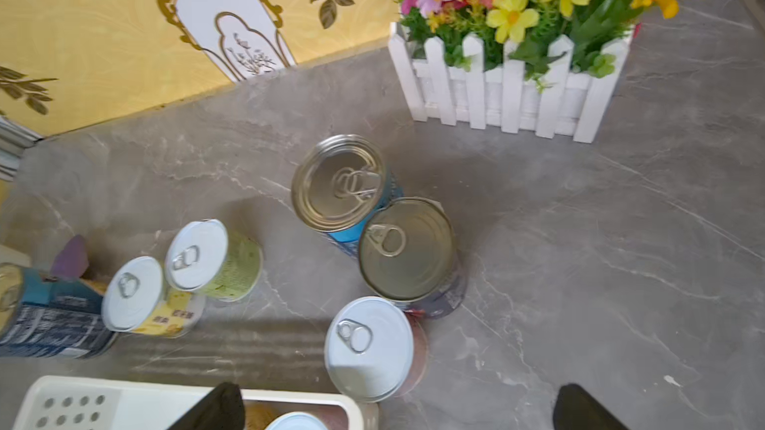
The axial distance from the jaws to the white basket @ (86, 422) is 15.7 centimeters.
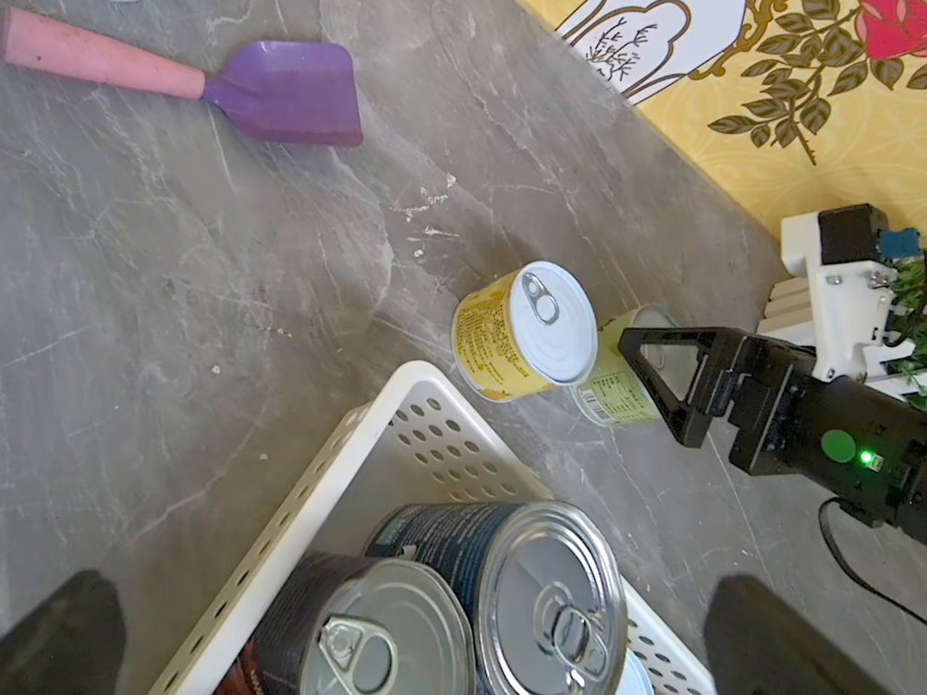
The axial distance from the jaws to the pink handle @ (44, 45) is 25.4 centimeters.
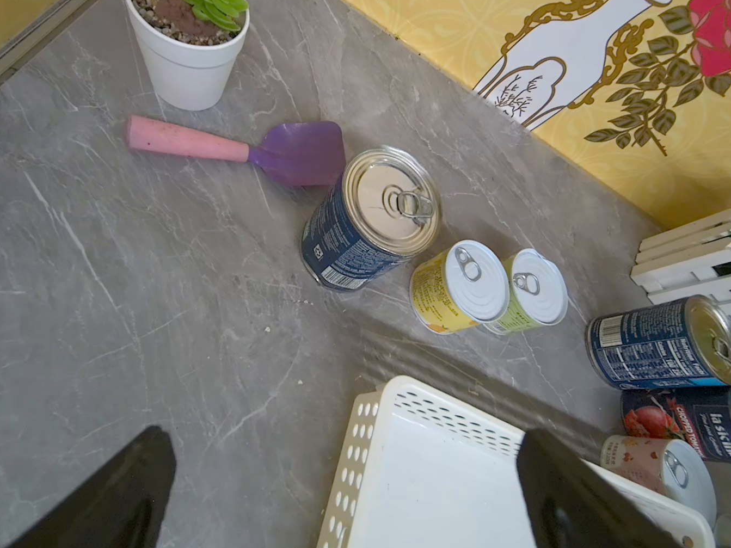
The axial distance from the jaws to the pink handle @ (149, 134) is 24.2 centimeters.
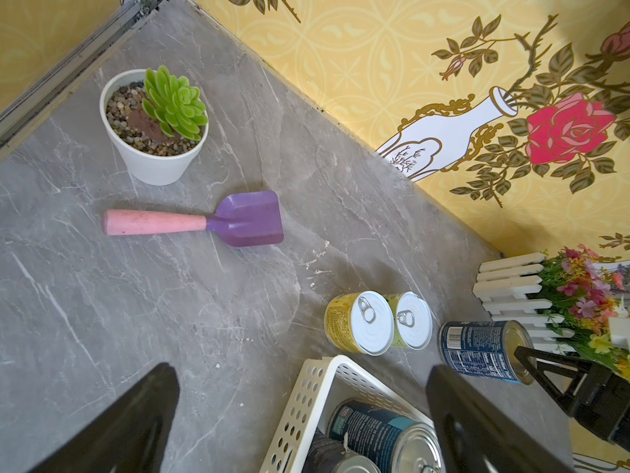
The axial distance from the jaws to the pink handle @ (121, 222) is 17.7 centimeters.
